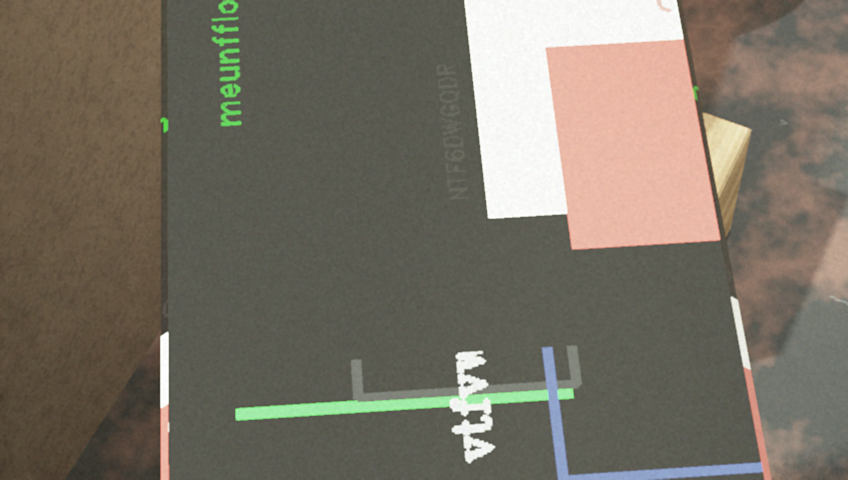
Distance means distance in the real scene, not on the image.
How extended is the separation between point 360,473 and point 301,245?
0.027 meters

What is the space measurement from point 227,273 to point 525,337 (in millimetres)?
31

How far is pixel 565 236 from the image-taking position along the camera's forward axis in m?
0.211

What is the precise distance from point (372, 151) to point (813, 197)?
298 millimetres

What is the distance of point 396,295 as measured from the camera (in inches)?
8.14

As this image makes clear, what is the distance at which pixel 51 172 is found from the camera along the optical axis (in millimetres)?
391

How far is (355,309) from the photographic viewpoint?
0.206 meters

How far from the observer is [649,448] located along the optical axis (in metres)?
0.197

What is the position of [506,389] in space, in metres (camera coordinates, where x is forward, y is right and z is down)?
(0.201, 0.008, 0.015)

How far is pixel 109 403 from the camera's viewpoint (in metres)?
0.464

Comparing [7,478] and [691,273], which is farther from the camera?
[7,478]

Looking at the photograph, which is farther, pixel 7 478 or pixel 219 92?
pixel 7 478

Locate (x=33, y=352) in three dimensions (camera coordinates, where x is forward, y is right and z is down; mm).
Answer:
(414, -79, 23)

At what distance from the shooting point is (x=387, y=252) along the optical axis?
0.688 feet

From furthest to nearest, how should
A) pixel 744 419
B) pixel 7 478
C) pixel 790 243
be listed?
pixel 790 243 > pixel 7 478 > pixel 744 419

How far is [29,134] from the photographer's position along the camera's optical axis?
1.235 ft

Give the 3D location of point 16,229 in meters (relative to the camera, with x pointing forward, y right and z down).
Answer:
(0.386, -0.077, -0.002)

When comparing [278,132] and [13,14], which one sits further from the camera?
[13,14]

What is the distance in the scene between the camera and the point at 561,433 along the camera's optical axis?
0.649 feet

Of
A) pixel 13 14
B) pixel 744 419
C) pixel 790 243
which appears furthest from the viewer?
pixel 790 243

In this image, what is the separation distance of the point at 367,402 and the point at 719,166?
265mm

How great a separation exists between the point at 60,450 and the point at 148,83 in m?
0.086

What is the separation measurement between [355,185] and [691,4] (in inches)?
13.05
